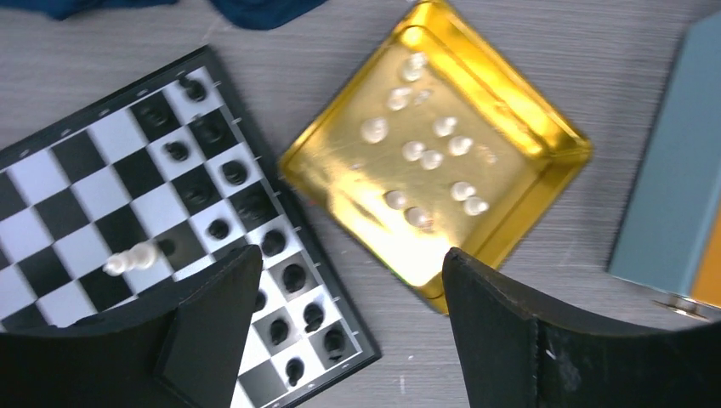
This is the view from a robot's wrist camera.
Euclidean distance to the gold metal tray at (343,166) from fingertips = 161 mm
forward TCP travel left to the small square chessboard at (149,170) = 118 mm
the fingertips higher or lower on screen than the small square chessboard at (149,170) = lower
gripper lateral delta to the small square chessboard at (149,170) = 153 mm to the left
